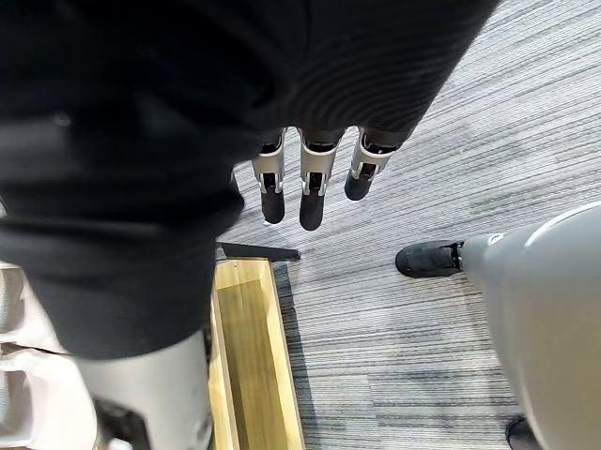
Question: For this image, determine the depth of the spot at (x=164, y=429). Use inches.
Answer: 2.4 inches

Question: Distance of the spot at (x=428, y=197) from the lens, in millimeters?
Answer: 544 millimeters

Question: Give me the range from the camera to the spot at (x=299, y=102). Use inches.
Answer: 2.4 inches

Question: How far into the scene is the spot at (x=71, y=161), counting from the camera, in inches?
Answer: 1.5 inches

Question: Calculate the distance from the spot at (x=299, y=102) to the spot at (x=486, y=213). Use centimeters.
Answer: 55.3 centimeters

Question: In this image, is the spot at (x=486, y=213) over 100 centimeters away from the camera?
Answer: no

